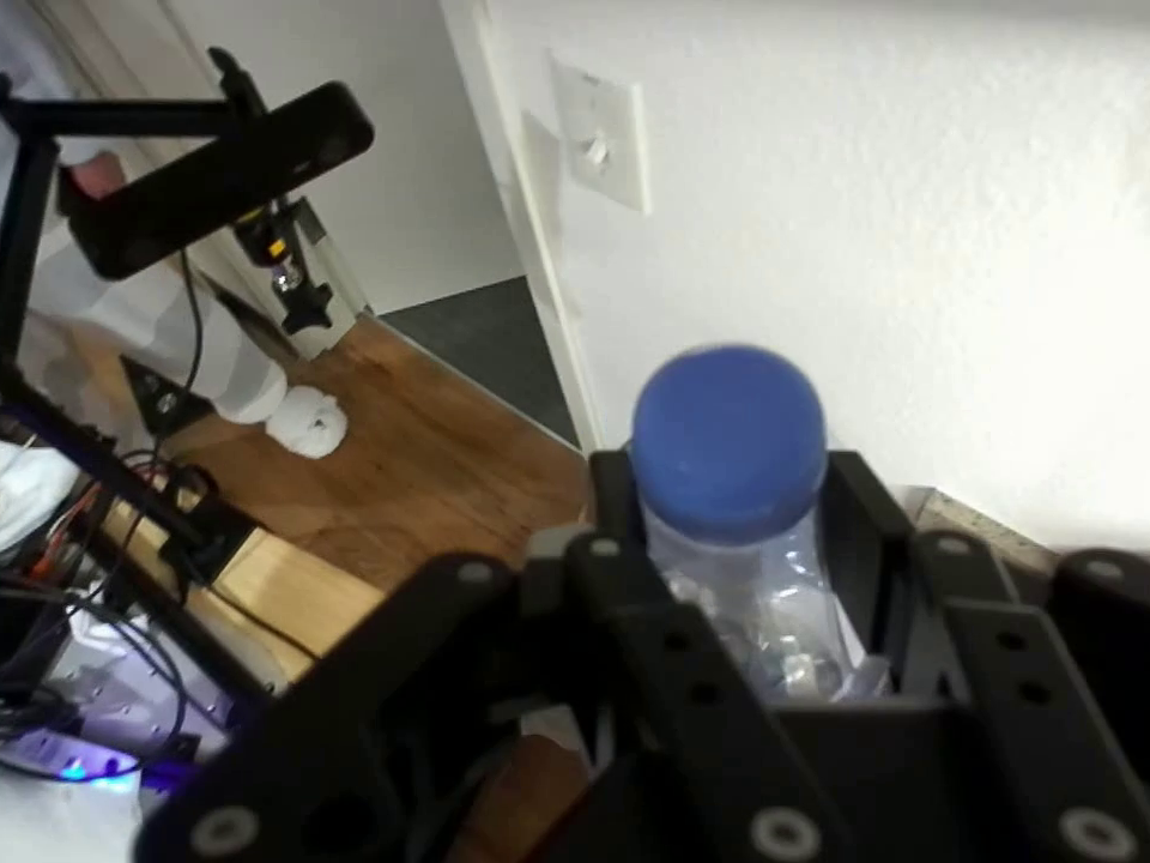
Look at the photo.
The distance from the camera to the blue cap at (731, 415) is 14.9 centimeters.
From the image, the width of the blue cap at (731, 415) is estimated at 3.3 centimeters.
